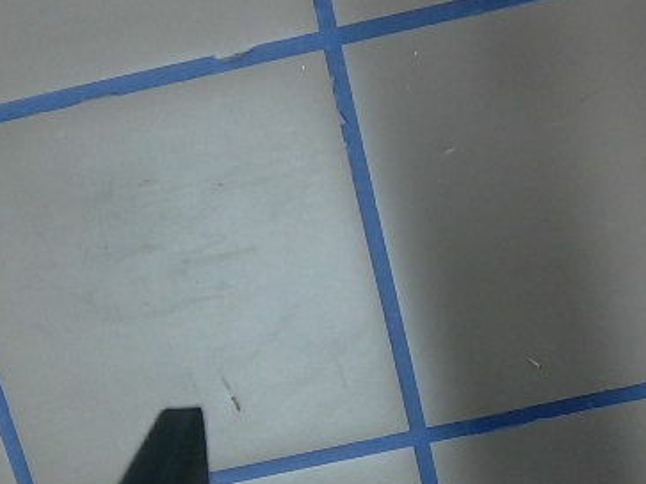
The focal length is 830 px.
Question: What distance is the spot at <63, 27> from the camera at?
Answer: 45.7cm

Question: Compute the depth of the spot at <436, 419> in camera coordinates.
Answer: 49.2cm

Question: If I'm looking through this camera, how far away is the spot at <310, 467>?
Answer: 50.6cm

